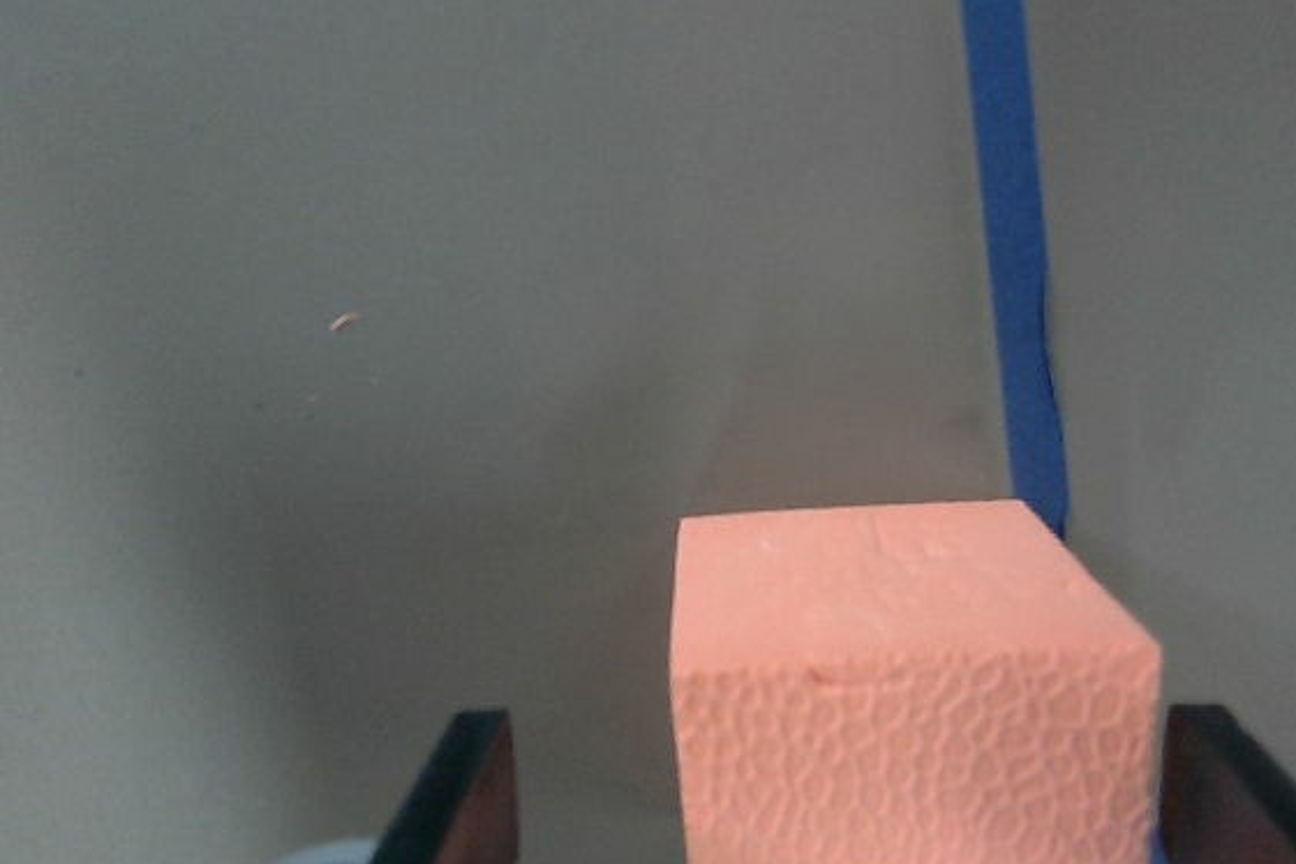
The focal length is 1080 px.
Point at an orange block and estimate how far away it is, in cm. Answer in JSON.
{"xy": [915, 696], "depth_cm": 13.0}
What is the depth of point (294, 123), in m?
0.169
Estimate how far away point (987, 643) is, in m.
0.130
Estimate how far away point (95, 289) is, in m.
0.173
